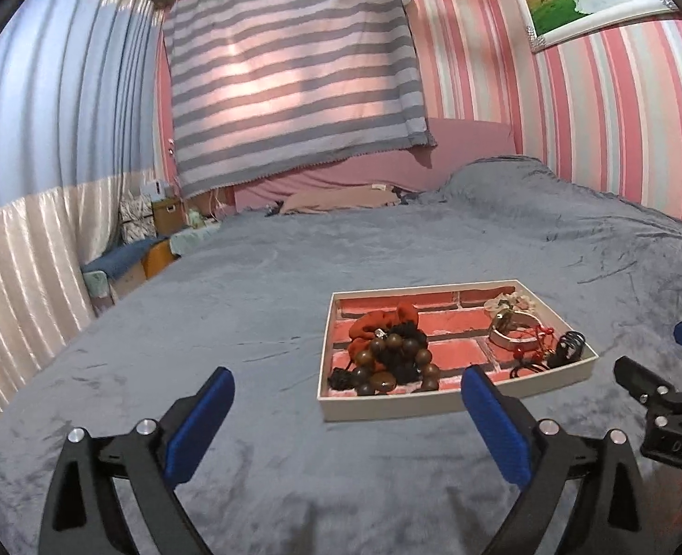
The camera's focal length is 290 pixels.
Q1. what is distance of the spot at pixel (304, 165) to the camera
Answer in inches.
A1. 67.7

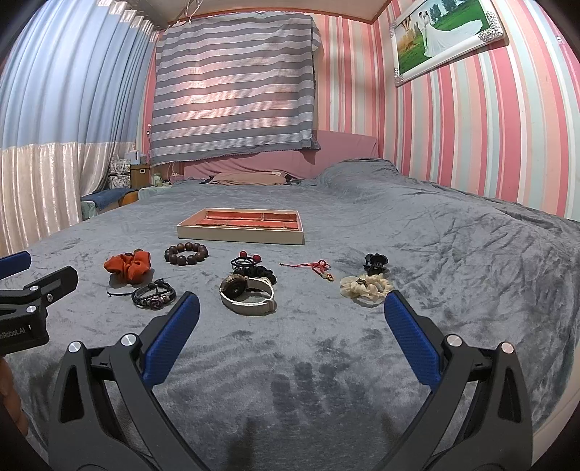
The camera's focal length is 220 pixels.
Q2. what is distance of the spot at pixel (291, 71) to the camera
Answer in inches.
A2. 71.8

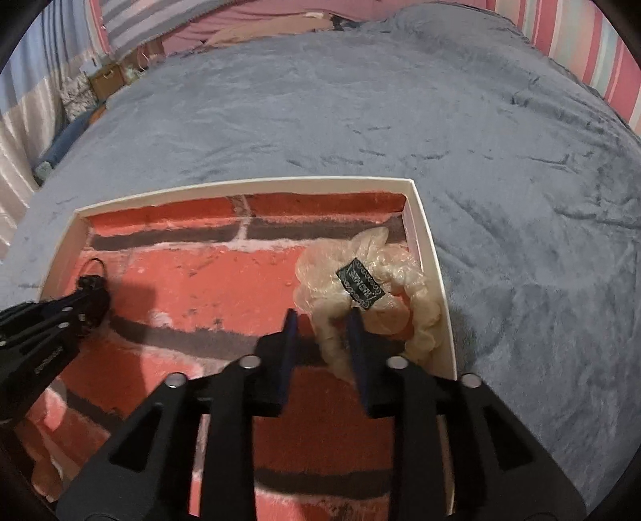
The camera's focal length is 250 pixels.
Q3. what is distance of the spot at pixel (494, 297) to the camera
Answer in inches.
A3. 5.4

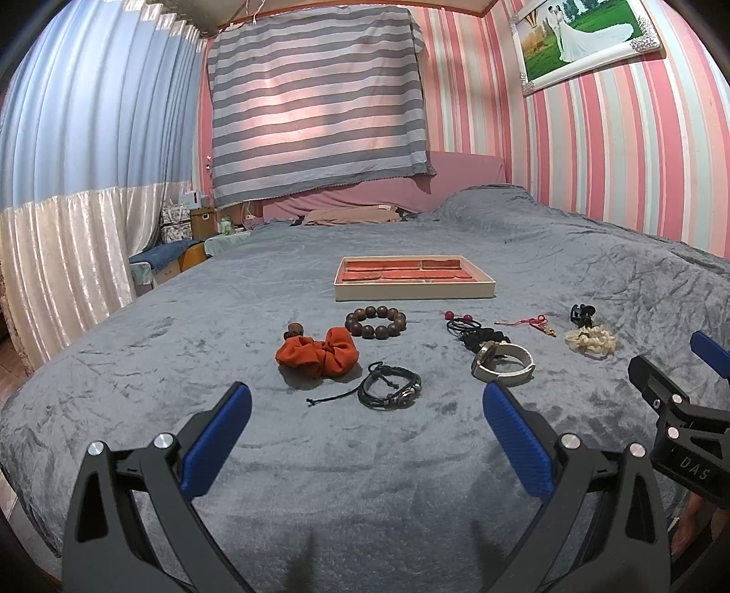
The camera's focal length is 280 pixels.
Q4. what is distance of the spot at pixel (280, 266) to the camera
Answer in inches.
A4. 33.5

